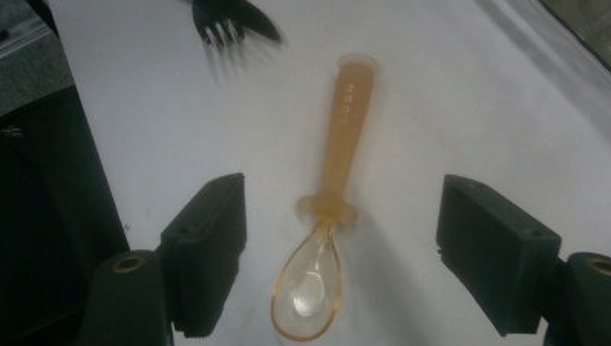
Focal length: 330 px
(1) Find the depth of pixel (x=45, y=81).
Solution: 104.5cm
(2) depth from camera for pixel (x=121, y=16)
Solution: 20.8cm
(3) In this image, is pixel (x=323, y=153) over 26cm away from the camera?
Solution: no
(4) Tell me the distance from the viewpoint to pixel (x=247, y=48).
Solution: 18.9cm
